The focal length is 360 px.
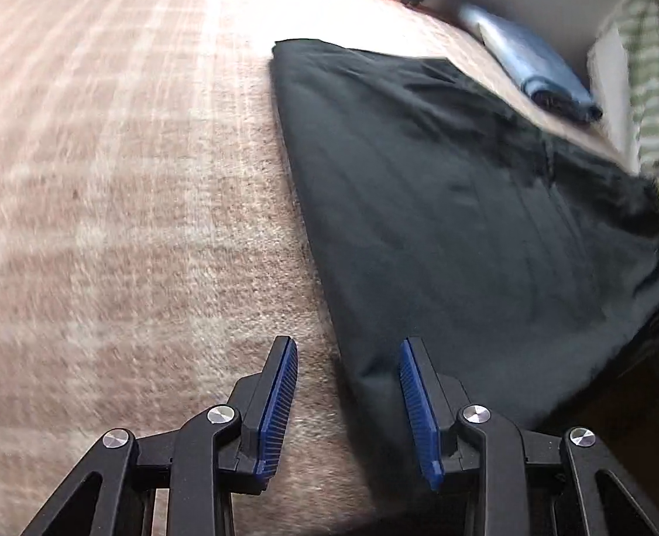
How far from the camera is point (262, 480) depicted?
65mm

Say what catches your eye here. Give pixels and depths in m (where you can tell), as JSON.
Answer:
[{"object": "black pants", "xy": [462, 211]}, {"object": "beige plaid bedspread", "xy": [81, 170]}, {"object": "green striped cloth", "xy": [655, 99]}, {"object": "folded blue garment", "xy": [532, 70], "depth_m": 0.397}]

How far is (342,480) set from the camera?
0.116m

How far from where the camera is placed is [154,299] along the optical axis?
186 millimetres

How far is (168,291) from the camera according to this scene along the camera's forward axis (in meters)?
0.191

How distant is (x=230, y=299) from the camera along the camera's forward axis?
0.197m

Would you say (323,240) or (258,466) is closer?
(258,466)

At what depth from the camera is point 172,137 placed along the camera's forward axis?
0.869 ft

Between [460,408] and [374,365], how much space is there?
0.161 ft

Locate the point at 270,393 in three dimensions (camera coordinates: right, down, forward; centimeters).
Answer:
(-1.5, 3.2, 8.7)

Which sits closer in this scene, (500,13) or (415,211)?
(415,211)

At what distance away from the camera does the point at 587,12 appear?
0.487 metres

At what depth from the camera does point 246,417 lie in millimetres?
76

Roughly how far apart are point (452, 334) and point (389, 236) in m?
0.053

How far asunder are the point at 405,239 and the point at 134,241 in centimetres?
16.3

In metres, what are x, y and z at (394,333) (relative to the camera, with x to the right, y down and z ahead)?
(0.025, 0.025, 0.136)

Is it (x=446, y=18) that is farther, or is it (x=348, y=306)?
(x=446, y=18)

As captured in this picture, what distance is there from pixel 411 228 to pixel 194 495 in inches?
5.89
